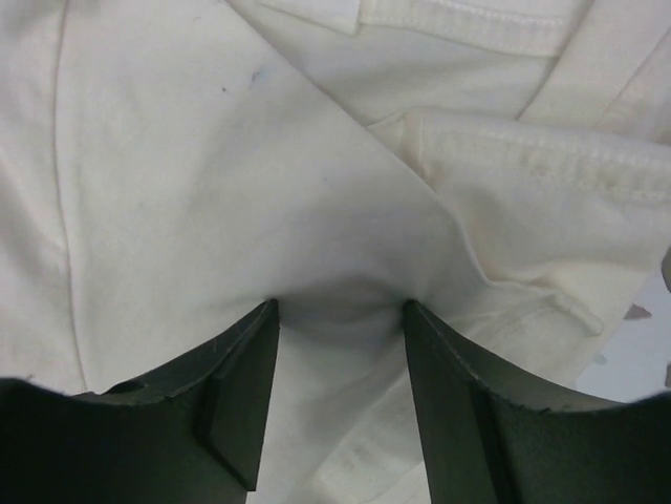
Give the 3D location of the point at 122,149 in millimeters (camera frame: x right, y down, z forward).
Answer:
(-77, -38, 141)

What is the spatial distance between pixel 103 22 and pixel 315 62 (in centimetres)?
6.9

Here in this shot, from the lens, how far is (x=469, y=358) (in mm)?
90

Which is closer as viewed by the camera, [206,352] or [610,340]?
[206,352]

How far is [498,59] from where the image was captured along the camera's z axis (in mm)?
125

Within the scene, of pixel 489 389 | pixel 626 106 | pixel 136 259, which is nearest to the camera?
pixel 489 389

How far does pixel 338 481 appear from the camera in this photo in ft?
0.562

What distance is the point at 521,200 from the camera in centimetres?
12.8

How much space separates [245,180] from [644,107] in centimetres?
12.6

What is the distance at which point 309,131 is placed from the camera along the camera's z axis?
133 millimetres

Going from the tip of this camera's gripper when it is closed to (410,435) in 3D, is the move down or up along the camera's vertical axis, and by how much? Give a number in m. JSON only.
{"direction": "down", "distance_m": 0.051}

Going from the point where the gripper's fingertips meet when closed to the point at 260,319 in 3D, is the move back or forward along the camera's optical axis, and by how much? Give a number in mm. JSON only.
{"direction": "back", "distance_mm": 32}

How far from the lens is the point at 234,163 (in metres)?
0.138

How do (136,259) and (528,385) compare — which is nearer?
(528,385)

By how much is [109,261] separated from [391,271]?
104mm

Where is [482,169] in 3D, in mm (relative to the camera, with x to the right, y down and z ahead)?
(43, -28, 128)

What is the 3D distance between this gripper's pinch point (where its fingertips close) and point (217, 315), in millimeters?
46

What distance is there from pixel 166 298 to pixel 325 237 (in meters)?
0.066

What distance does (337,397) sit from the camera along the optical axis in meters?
0.159

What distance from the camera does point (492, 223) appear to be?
133mm

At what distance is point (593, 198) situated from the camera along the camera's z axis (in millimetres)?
123

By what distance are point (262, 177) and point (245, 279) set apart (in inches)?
1.44

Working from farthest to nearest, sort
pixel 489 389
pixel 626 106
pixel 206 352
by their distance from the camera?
pixel 626 106, pixel 206 352, pixel 489 389

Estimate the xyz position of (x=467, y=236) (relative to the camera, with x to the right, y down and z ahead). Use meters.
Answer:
(0.040, -0.007, 0.134)

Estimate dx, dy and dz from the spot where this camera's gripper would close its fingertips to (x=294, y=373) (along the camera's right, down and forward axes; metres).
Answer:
(-0.018, 0.026, 0.008)

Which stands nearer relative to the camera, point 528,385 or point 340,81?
point 528,385

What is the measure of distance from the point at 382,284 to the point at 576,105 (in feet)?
0.269
